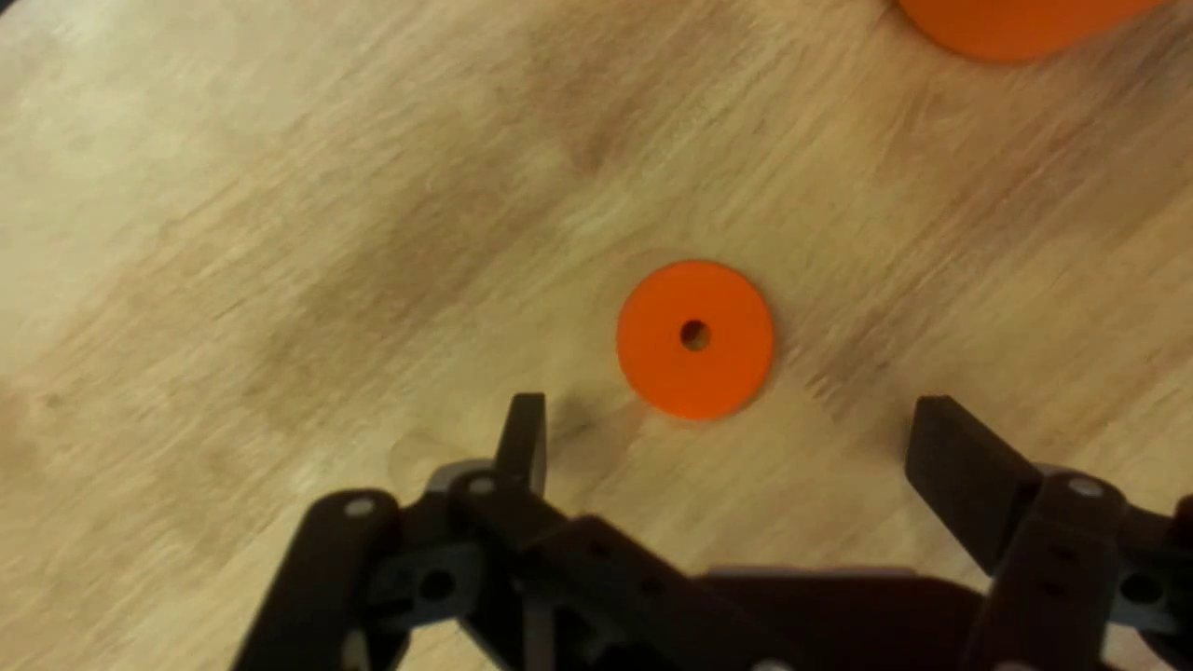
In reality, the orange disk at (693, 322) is 36 mm wide.
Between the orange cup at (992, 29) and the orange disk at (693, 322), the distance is 90 mm.
